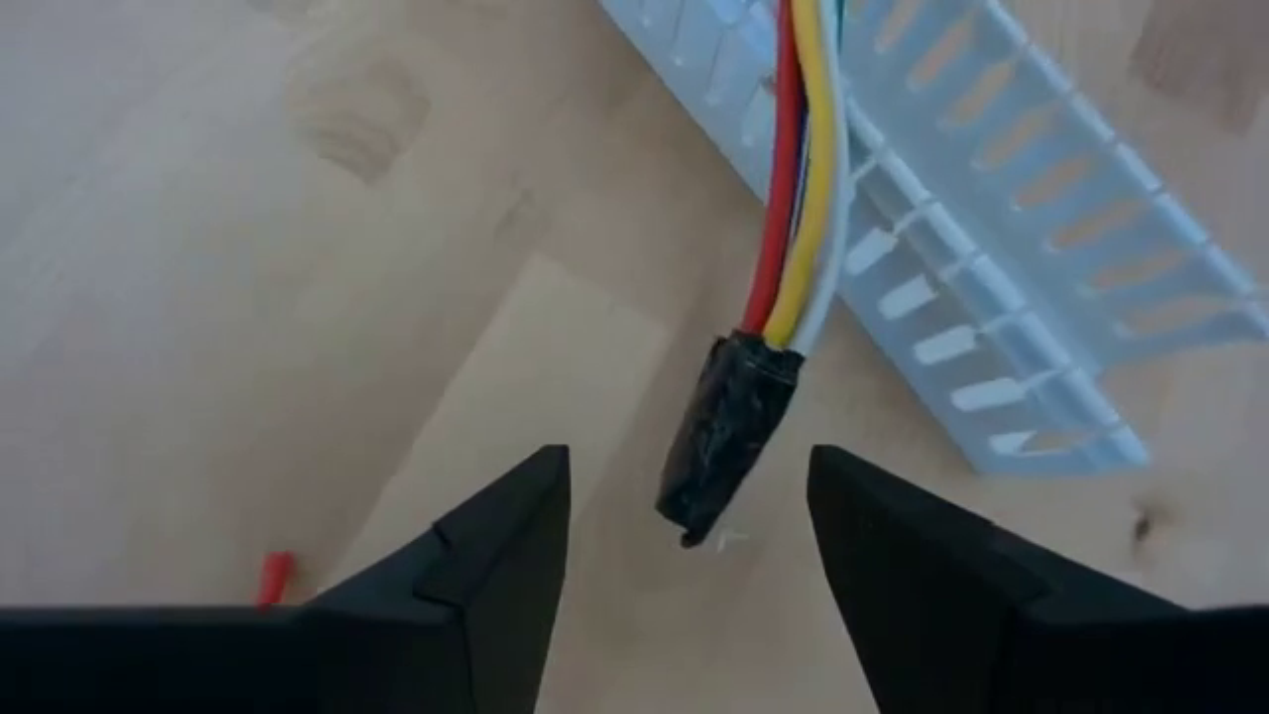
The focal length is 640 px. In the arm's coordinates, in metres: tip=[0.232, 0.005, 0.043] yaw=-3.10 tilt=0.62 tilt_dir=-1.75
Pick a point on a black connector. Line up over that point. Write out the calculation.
Black connector: pixel (716, 463)
Spot straight below the gripper: (695, 475)
Error right in the image: about 0.003 m
Error up in the image: about 0.002 m
Image right, in the arm's axes = (cos(yaw), sin(yaw)) = (cos(-3.10), sin(-3.10)) = (-0.999, -0.042)
Image up, in the arm's axes = (-sin(yaw), cos(yaw)) = (0.042, -0.999)
Move = error right * image right + error up * image up = 0.003 * (-0.999, -0.042) + 0.002 * (0.042, -0.999) = (-0.003, -0.002) m
New position = tip + move = (0.232, 0.005) + (-0.003, -0.002) = (0.229, 0.003) m
Length of the move = sqrt((-0.003)^2 + (-0.002)^2) = 0.004 m
Lined up already (within 0.02 m)? 0.004 < 0.02, so yes
